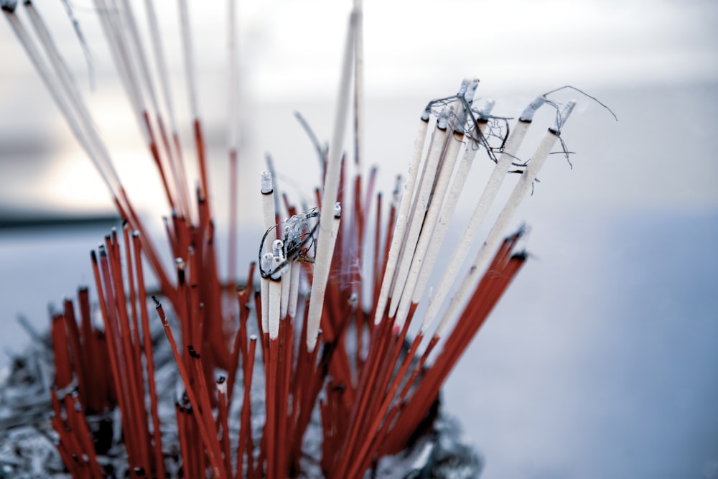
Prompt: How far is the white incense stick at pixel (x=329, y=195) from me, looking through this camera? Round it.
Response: About 0.37 m

